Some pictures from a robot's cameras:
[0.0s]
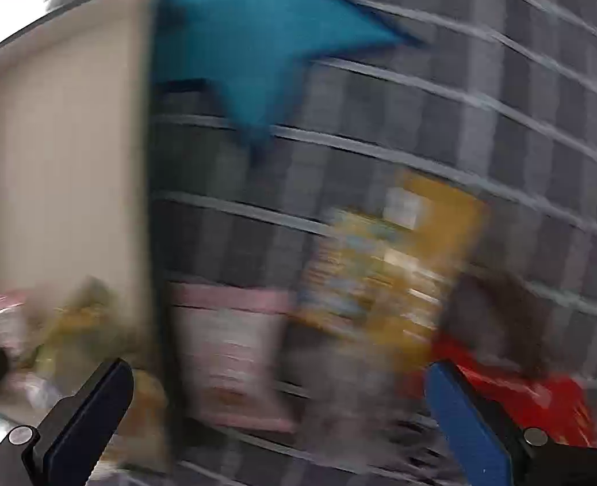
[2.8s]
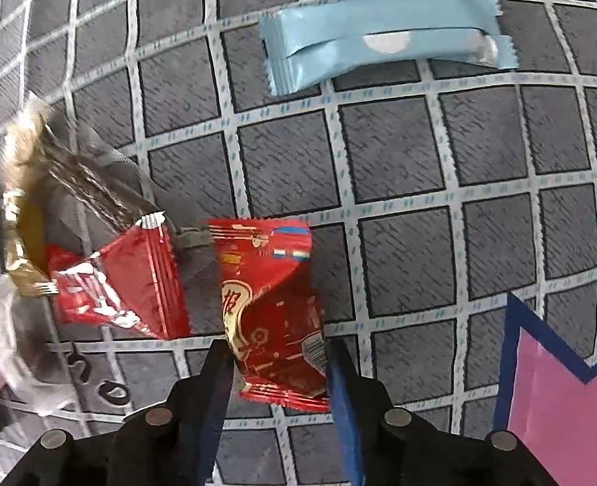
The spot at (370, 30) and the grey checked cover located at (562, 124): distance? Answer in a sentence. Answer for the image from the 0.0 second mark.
The segment joining the spot at (370, 30) and the grey checked cover located at (562, 124) has a length of 116 millimetres.
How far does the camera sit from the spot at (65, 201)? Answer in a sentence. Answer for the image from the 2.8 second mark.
The camera sees the spot at (65, 201) at a depth of 149 millimetres.
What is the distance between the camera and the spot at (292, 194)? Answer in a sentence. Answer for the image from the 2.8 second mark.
Relative to the camera, the spot at (292, 194) sits at a depth of 134 millimetres.
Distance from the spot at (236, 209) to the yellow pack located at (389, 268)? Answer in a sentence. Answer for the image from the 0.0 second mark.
The distance from the yellow pack located at (389, 268) to the spot at (236, 209) is 80 millimetres.
